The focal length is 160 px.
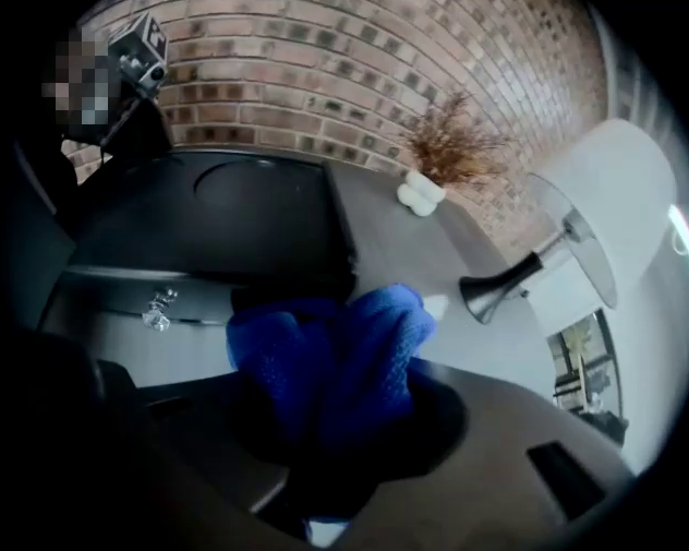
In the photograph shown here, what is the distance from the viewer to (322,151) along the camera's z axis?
44.0 centimetres

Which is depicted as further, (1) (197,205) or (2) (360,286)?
(2) (360,286)

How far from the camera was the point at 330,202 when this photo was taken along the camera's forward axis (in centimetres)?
11.1

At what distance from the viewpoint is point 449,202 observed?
22.36 inches

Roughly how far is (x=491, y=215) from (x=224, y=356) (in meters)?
1.43

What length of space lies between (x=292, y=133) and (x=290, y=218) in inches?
18.89

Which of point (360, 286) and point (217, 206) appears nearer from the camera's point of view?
point (217, 206)

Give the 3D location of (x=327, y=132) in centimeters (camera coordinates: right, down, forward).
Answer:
(-5.1, -42.5, 39.2)

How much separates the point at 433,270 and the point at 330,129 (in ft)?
1.58

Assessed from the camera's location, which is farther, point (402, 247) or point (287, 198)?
point (402, 247)

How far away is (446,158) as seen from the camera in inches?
9.30

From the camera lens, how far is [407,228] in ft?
0.97

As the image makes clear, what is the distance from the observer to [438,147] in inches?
9.22

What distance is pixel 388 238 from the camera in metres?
0.26

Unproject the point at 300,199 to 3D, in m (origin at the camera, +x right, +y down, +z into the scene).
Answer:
(-0.032, -0.056, 0.111)

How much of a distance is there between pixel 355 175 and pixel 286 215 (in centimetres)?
34.1

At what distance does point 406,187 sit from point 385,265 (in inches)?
9.04

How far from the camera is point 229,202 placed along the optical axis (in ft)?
0.30

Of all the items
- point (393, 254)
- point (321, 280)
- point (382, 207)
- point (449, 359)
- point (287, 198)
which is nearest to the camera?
point (321, 280)

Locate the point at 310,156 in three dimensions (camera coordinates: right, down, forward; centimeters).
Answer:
(-8.3, -28.7, 33.8)

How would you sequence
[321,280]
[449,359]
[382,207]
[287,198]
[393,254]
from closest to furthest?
[321,280], [287,198], [449,359], [393,254], [382,207]

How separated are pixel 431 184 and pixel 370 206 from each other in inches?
5.63

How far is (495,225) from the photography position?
38.76 inches
